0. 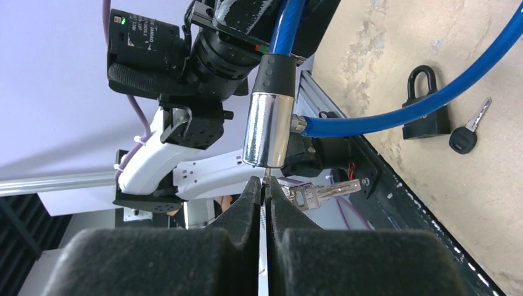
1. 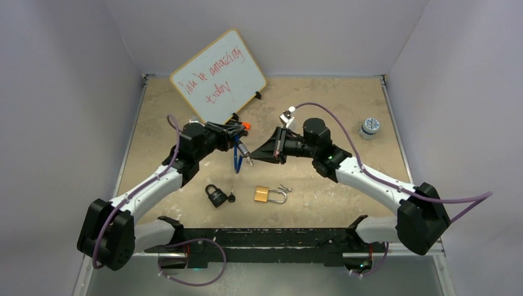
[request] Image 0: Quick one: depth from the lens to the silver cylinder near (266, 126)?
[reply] It's about 12.8cm away.
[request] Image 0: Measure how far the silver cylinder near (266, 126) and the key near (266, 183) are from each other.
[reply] Around 2.7cm, point to point.
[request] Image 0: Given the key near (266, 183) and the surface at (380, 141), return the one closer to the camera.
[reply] The key near (266, 183) is in front.
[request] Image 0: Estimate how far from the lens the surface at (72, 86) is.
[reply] Maybe 60.4cm.
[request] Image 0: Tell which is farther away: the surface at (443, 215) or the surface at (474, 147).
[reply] It would be the surface at (443, 215).
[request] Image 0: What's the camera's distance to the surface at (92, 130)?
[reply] Somewhere near 68.3cm.
